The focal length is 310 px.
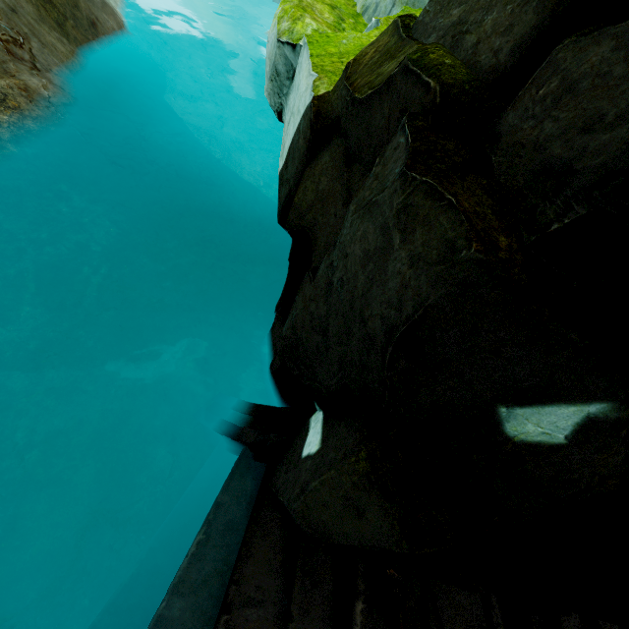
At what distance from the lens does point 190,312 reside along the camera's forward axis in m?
5.03

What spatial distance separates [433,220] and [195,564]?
370 cm

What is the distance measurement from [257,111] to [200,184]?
143 inches

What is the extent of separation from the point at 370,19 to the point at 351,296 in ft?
20.8

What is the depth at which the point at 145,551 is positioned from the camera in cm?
323

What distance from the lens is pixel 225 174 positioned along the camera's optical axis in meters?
6.93

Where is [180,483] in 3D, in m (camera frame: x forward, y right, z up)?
(3.83, -1.63, -2.05)

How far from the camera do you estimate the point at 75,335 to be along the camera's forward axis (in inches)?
169

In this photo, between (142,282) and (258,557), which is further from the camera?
(142,282)

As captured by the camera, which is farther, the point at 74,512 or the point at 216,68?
the point at 216,68

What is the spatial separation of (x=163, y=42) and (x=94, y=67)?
2.89 metres

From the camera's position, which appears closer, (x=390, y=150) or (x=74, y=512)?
(x=390, y=150)

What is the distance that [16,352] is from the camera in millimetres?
3939

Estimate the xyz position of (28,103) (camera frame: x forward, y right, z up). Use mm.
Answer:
(5352, -4875, 3587)

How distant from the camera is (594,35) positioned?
146cm

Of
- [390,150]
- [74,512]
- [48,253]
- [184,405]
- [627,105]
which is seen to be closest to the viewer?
[627,105]

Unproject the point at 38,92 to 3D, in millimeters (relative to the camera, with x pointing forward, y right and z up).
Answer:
(5551, -4866, 3912)

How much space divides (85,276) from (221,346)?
2.27 m

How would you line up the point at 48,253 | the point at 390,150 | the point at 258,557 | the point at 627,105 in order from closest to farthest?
1. the point at 627,105
2. the point at 390,150
3. the point at 258,557
4. the point at 48,253

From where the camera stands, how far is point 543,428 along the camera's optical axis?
1.68 meters

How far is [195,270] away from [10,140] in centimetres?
350

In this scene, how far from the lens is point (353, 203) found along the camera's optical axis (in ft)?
7.68

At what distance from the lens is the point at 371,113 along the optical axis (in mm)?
2641
